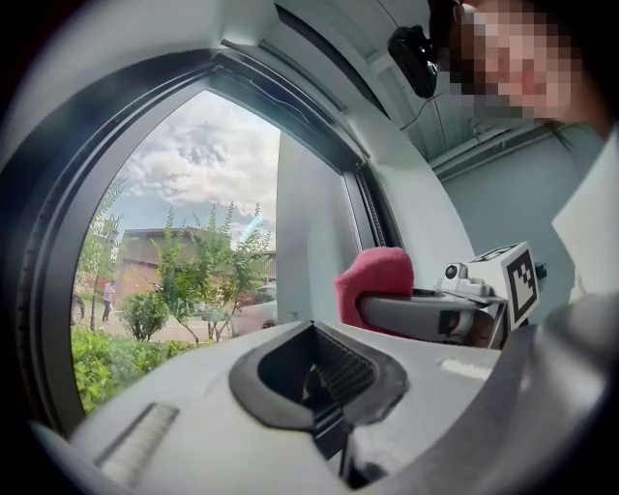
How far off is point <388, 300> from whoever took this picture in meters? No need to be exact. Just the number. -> 0.10
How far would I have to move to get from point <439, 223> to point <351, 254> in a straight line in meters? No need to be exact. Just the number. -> 0.35
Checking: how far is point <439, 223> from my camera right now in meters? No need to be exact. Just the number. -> 0.40
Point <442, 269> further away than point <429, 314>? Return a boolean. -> True
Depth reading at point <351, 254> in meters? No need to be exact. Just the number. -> 0.60
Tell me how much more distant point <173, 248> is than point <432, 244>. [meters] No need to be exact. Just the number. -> 1.19
